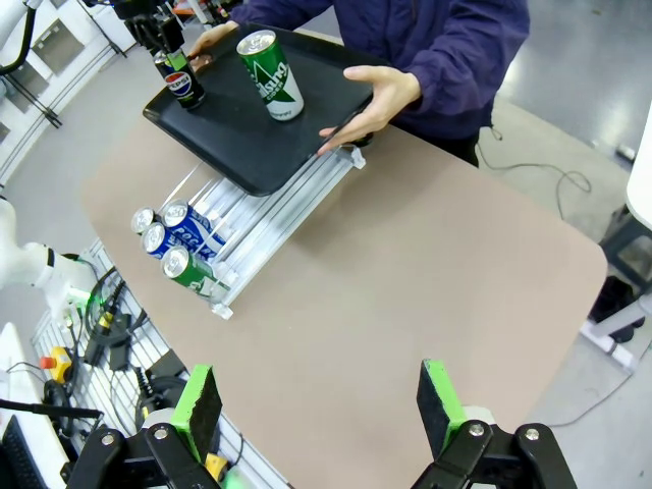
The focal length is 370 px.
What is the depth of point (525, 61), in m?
1.76
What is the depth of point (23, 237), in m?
2.42
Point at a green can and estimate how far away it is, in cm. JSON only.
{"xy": [186, 269], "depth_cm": 52.1}
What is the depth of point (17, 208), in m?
2.65
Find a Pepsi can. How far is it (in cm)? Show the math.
Position in the image: (194, 228)
Endpoints: (182, 239), (204, 216)
Apparent size = √((204 - 182)² + (239 - 216)²) = 32 px
Actual size ≈ 5.3 cm
Distance from the camera = focal length × actual size / apparent size = 370 × 5.3 / 32 = 61.3 cm
